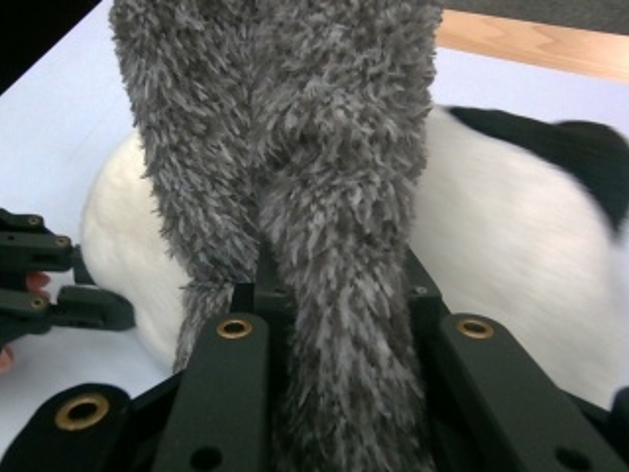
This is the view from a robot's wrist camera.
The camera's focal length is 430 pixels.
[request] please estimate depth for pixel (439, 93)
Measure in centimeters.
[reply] 30.8 cm
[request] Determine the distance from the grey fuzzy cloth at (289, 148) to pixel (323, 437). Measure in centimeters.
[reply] 5.1 cm
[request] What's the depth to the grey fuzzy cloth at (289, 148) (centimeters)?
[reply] 8.1 cm
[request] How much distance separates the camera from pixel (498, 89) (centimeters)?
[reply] 29.9 cm
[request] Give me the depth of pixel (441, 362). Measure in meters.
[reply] 0.072 m
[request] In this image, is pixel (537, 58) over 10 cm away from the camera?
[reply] yep
